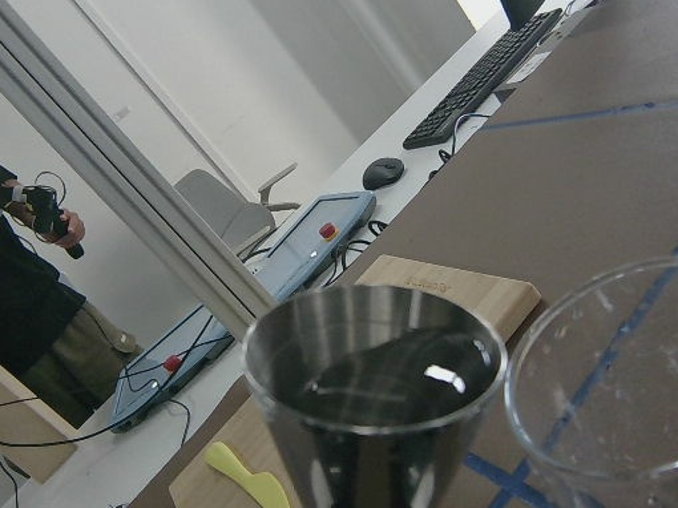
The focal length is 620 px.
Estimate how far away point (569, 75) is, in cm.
78.5
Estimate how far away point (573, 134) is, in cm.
66.0
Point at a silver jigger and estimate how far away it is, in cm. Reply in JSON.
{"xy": [374, 379], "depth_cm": 19.4}
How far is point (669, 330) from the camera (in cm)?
15.3
